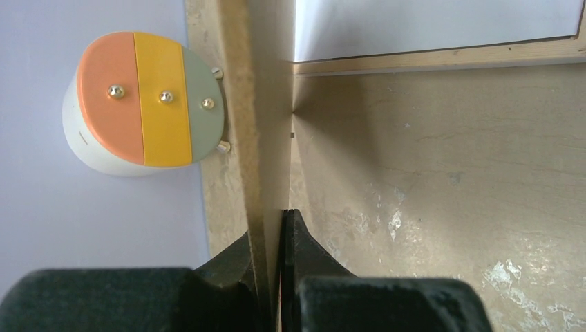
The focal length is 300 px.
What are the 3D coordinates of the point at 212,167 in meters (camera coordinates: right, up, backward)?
(-0.185, 0.002, -0.646)

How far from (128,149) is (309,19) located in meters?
0.345

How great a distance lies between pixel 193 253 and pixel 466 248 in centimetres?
55.7

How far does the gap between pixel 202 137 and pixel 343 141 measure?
10.32 inches

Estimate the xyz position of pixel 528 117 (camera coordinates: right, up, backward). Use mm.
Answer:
(230, 51, -293)

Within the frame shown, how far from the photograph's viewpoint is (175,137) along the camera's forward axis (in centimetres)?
49.9

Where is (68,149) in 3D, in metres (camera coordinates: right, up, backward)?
(-0.414, 0.036, -0.530)

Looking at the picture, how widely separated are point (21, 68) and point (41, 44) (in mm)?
56

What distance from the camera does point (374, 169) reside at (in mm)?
402

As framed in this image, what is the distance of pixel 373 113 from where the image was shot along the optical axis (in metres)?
0.399

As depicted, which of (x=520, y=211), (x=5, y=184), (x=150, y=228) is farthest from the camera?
(x=150, y=228)

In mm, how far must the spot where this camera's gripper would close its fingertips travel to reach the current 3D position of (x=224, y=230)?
510

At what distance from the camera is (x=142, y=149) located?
0.463 metres

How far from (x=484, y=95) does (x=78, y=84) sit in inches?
20.59

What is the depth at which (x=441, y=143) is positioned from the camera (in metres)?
0.345

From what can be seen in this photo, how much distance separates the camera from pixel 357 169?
41.7cm

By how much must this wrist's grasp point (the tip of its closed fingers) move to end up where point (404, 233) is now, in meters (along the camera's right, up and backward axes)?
(0.145, -0.057, -0.229)

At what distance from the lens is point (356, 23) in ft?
1.345

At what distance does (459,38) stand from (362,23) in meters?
0.130

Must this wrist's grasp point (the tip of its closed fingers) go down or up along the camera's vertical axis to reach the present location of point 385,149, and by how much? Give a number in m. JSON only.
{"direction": "up", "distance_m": 0.051}

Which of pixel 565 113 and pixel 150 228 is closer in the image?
pixel 565 113

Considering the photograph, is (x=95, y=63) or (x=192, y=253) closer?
(x=95, y=63)

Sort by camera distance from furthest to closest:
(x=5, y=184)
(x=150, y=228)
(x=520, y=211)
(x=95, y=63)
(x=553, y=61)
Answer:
1. (x=150, y=228)
2. (x=5, y=184)
3. (x=95, y=63)
4. (x=520, y=211)
5. (x=553, y=61)

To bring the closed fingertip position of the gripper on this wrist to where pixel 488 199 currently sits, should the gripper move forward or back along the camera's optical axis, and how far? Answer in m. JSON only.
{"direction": "forward", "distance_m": 0.169}

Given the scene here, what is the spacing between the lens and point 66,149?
0.528 m

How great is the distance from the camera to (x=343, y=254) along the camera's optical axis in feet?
1.435

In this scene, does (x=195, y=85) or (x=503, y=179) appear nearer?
(x=503, y=179)
